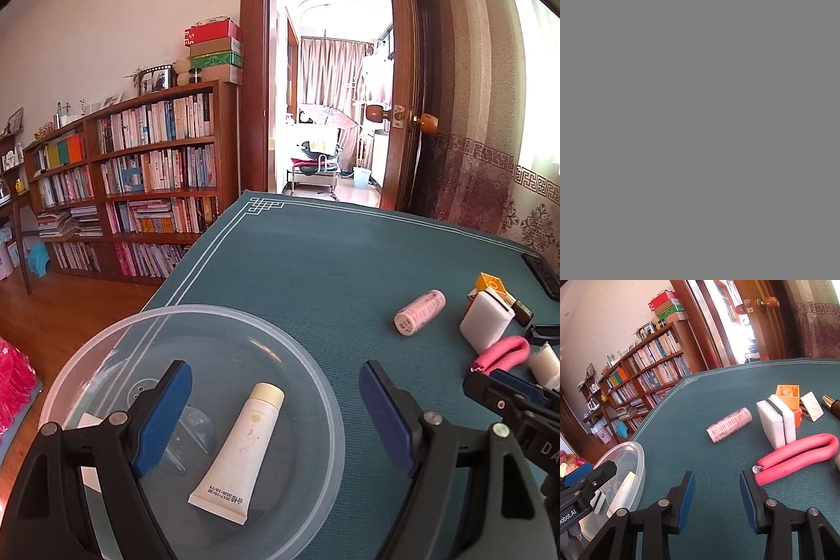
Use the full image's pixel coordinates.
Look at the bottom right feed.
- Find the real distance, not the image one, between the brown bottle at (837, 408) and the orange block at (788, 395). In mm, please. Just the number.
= 86
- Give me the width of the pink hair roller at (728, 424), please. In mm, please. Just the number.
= 24
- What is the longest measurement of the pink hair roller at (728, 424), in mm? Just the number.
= 69
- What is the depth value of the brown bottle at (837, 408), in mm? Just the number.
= 146
